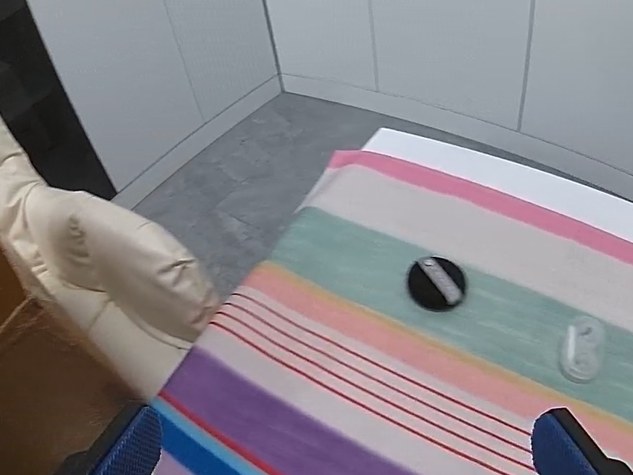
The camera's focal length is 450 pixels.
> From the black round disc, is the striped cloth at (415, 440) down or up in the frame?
down
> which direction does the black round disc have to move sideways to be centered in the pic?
left
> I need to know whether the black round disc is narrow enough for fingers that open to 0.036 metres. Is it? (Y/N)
N
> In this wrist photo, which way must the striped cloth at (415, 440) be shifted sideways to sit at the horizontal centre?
left
